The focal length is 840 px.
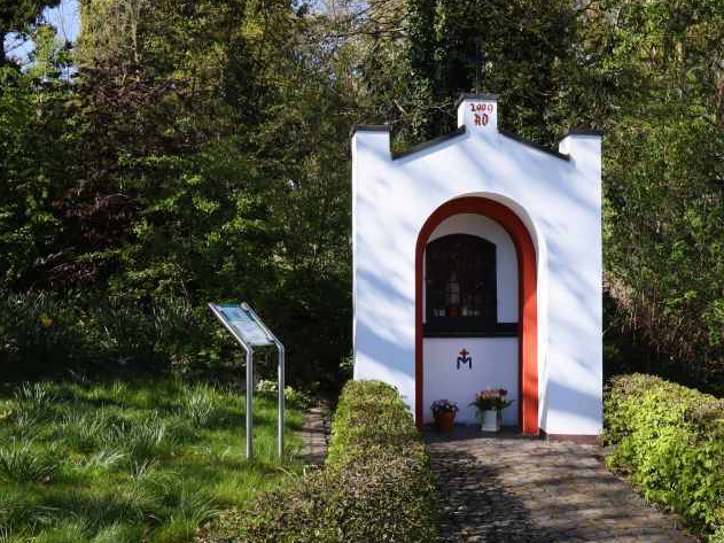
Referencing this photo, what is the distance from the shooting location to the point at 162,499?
5.85 metres

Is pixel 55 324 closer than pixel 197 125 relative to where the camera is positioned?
Yes

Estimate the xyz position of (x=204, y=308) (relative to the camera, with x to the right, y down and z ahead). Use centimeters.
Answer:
(-199, 48, 1121)

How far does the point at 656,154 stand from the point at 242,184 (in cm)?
615

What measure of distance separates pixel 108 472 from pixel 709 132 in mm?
9938

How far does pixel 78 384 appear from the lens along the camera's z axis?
9103 mm

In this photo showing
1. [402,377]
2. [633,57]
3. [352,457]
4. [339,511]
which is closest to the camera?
[339,511]

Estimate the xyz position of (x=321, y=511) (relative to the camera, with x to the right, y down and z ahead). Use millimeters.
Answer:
(-181, 1119, 3950)

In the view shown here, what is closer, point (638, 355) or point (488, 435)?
point (488, 435)

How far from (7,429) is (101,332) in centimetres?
333

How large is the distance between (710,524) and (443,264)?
201 inches

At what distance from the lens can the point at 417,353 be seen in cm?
914

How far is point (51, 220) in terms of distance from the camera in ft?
38.1

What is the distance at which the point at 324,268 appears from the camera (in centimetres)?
1252

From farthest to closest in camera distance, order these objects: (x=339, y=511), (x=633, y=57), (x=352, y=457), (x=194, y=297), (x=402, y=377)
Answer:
(x=633, y=57)
(x=194, y=297)
(x=402, y=377)
(x=352, y=457)
(x=339, y=511)

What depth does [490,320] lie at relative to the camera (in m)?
9.86

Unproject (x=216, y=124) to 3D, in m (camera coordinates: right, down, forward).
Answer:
(-2.49, -2.55, 15.16)

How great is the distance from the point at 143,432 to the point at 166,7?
11381 mm

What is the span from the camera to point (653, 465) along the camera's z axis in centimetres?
645

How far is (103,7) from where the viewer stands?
18.6 m

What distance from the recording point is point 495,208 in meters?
9.52

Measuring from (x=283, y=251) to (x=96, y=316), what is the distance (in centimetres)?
282

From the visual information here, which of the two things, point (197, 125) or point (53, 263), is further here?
point (197, 125)
